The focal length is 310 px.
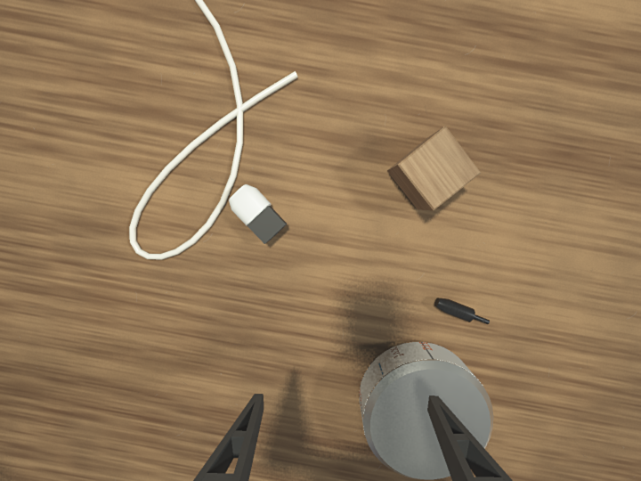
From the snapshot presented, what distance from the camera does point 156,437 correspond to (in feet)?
0.80

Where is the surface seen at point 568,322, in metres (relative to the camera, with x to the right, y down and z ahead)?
(0.180, 0.060, 0.226)

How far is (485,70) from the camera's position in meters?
0.21

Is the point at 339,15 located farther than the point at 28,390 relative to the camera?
No

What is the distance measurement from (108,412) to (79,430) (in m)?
0.03

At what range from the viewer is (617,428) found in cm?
23.5

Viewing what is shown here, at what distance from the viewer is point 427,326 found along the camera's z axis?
22.9cm

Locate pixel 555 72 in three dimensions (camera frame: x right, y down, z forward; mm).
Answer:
(156, -112, 206)

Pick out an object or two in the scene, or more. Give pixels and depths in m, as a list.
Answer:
- plug (256,213): 0.206 m
- can (405,404): 0.199 m
- block (434,170): 0.182 m

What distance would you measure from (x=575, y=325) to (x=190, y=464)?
12.27 inches

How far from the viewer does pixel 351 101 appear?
0.21 meters

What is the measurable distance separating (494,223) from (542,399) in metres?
0.14

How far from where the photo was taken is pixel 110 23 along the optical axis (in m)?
0.21

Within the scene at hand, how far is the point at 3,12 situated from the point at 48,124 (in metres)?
0.08

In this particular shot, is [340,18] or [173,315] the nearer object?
[340,18]

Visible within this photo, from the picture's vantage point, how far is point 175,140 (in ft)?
0.71

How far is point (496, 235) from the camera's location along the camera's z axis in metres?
0.22
